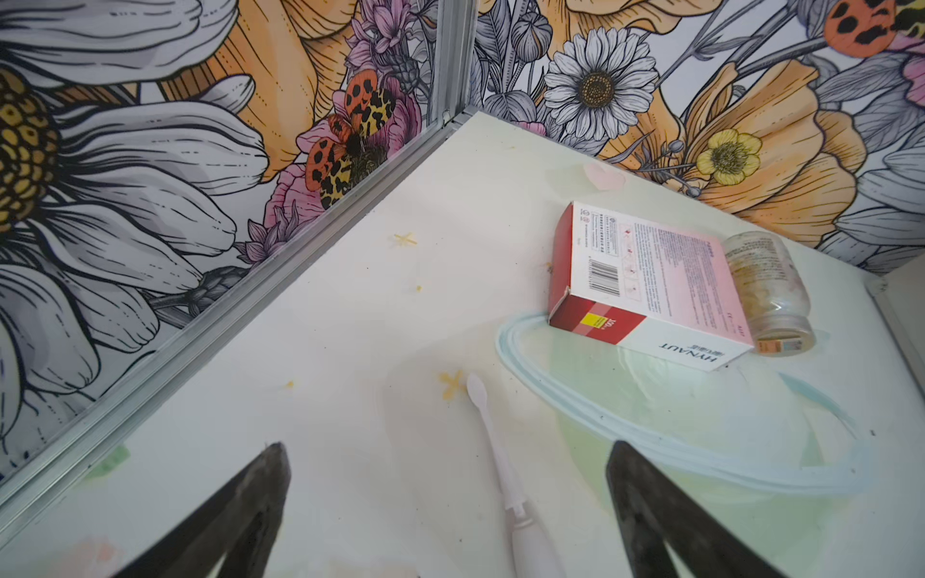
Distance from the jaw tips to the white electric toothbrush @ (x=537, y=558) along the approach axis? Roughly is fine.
3 cm.
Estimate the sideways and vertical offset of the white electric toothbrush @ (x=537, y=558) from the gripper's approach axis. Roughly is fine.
Right: 5 cm, down: 13 cm.
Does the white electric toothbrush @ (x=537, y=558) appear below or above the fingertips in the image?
Below.
